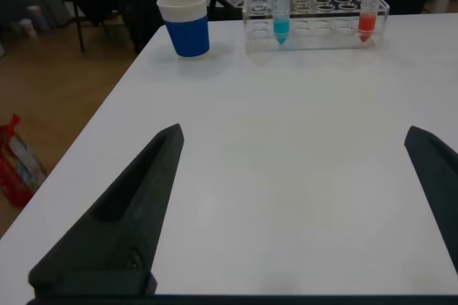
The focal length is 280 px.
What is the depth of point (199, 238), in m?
0.24
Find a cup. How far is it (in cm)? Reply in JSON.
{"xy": [185, 24], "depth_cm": 43.9}
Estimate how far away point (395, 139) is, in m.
0.33
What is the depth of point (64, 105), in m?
1.70
